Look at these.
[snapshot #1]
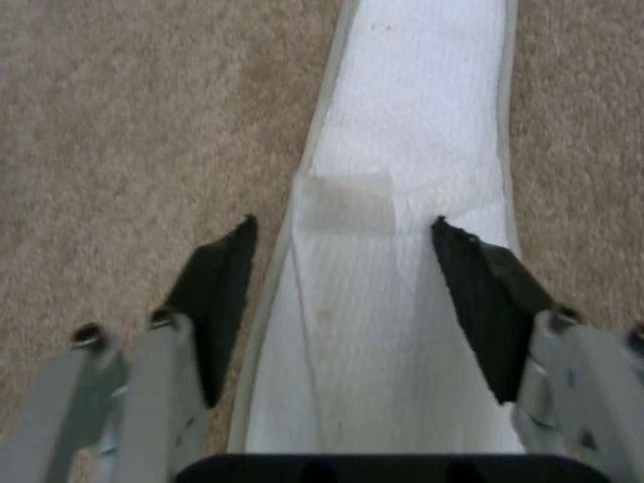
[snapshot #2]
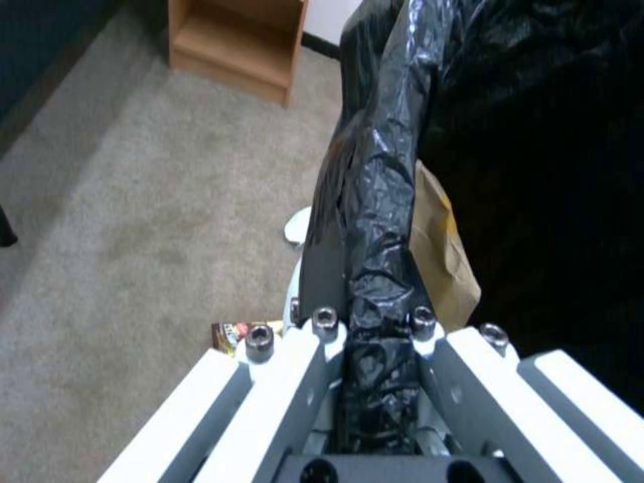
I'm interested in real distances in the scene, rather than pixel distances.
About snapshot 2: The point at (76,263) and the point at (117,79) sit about 47.0 centimeters from each other.
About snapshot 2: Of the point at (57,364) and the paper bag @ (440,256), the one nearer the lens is the paper bag @ (440,256).
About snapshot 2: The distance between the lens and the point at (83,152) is 76.5 centimeters.
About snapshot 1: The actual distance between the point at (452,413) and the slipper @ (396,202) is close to 7.0 centimeters.
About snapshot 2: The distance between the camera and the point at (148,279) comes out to 67.4 centimeters.
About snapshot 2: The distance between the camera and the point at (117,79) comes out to 91.0 centimeters.
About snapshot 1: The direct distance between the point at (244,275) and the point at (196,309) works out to 3.1 centimeters.
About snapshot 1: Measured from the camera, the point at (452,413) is 12.6 centimeters away.
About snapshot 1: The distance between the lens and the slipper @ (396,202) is 14.9 centimeters.
